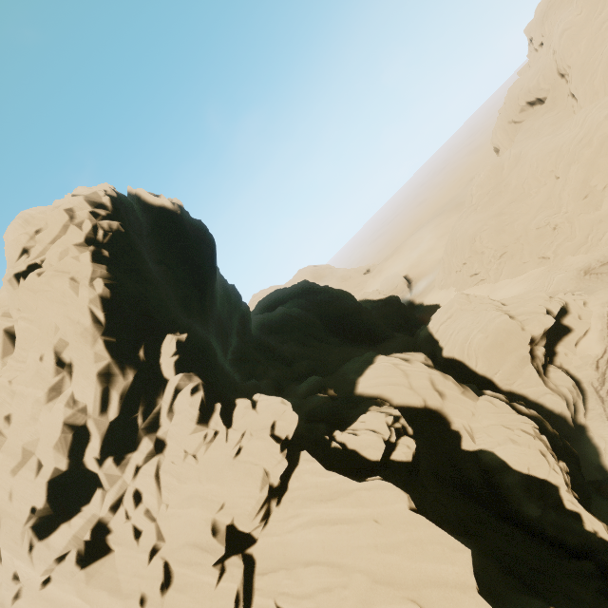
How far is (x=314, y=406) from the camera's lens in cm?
1928

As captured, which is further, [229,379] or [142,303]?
[229,379]

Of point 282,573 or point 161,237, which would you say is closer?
point 282,573

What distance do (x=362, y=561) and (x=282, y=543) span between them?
386 cm

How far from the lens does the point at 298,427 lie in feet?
57.3

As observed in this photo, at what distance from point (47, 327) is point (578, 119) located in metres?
66.1

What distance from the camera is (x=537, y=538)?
16156mm

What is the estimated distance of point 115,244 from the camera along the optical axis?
17672 mm

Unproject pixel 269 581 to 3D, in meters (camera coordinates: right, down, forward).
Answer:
(-1.40, 11.23, 12.29)

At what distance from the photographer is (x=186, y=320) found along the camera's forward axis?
1741cm

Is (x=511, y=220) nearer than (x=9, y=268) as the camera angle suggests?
No

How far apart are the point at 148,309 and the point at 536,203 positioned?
2269 inches

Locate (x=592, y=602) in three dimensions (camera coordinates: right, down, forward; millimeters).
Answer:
(11944, 12377, 12594)

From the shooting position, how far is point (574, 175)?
42406 millimetres

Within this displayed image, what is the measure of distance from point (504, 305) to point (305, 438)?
95.7ft

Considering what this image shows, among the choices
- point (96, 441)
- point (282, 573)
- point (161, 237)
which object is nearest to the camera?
point (282, 573)

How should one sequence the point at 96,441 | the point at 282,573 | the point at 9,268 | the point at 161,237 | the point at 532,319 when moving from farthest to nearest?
the point at 532,319 → the point at 161,237 → the point at 9,268 → the point at 96,441 → the point at 282,573

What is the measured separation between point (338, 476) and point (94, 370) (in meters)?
12.0

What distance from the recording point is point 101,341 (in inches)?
556

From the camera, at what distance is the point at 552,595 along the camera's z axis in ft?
36.6

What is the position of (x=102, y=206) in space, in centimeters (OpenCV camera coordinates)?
(-1232, -594, 1855)

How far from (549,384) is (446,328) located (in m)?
10.6

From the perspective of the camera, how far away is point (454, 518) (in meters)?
14.1
